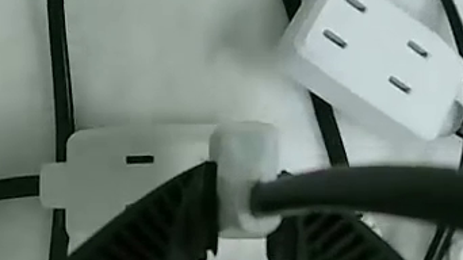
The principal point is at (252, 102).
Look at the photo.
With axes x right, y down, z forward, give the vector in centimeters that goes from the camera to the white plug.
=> (-0.2, 1.1, 12.2)
